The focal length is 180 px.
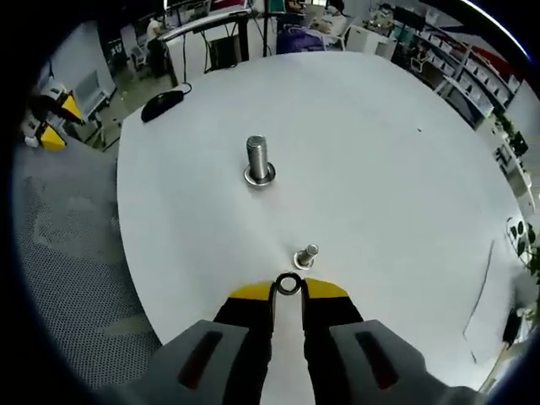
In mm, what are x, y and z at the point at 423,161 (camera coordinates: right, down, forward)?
(267, -79, 255)

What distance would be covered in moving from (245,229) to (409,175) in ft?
0.865

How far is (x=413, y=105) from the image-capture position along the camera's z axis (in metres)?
0.363

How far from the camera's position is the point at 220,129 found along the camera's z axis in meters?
0.262

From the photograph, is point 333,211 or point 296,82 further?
point 296,82

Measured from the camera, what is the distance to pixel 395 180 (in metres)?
0.229

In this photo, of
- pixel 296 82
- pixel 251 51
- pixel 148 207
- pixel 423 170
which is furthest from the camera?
pixel 251 51

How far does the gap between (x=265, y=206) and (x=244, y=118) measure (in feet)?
0.555

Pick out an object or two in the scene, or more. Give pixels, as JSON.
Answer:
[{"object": "small stud", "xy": [306, 256]}]

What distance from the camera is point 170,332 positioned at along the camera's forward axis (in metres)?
0.131

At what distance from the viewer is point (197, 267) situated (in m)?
0.170

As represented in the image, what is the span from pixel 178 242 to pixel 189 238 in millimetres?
16

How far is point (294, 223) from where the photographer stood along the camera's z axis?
0.196 m

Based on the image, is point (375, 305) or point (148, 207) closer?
point (375, 305)

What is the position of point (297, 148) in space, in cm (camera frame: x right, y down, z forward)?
(2.2, -7.8, 24.6)

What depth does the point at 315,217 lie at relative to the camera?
200 mm

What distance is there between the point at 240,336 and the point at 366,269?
166 millimetres

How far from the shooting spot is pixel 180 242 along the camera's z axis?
180 mm
